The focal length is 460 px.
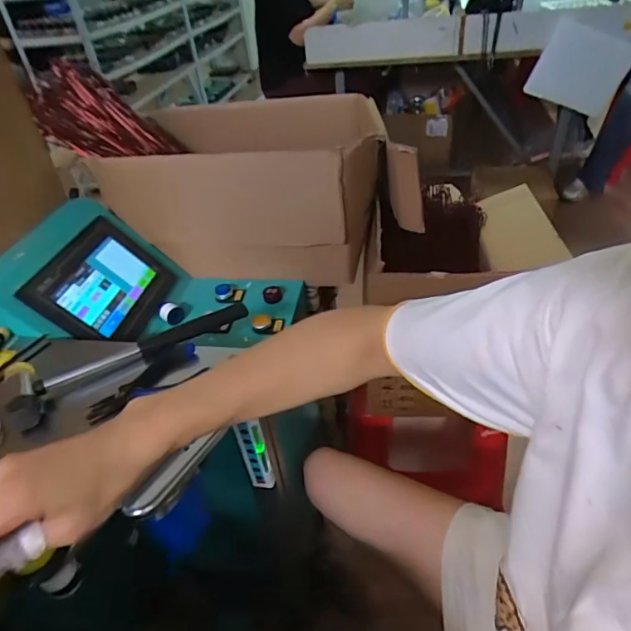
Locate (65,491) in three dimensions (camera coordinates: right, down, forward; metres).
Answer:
(-0.156, 0.110, 0.290)

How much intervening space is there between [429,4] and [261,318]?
2234 mm

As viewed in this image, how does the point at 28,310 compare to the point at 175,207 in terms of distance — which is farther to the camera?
the point at 175,207

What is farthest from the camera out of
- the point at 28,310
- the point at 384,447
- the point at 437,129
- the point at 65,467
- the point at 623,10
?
the point at 437,129

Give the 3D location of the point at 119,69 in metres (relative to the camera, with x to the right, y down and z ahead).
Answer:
(-1.042, -1.311, 2.473)

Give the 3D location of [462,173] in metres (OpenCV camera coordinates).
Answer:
(0.718, -0.693, 2.261)

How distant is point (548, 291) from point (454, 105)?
7.822 ft

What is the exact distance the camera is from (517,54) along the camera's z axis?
1.92m

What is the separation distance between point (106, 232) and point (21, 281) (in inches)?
6.65

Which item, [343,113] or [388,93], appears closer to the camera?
[343,113]

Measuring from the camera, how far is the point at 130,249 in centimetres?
72.5

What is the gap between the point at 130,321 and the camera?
2.185ft

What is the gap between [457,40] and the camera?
1840 mm

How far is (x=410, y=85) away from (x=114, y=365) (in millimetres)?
2542

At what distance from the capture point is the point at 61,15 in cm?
210.3

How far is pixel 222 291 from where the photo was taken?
0.74m

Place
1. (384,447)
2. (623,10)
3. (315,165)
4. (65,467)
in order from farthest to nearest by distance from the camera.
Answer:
(623,10) > (384,447) > (315,165) > (65,467)

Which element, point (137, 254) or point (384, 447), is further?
point (384, 447)

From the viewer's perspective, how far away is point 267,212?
0.69 m

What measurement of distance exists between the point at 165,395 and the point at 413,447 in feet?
2.69

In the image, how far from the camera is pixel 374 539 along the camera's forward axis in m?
0.64

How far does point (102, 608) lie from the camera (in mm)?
813

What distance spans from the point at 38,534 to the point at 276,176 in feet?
1.67
